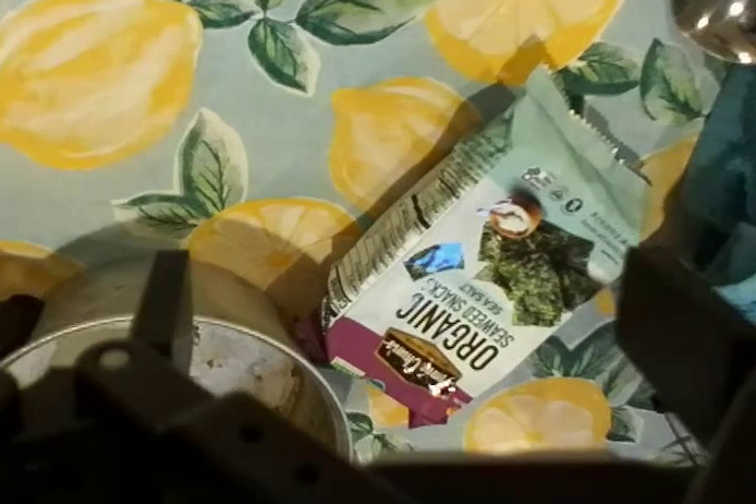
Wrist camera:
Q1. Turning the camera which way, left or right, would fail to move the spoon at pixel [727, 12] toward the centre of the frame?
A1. left

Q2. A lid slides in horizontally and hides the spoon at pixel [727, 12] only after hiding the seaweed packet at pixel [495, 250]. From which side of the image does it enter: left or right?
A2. left

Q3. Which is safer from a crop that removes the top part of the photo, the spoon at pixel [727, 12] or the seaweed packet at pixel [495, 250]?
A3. the seaweed packet

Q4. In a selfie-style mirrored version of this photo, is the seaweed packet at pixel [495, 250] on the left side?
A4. yes

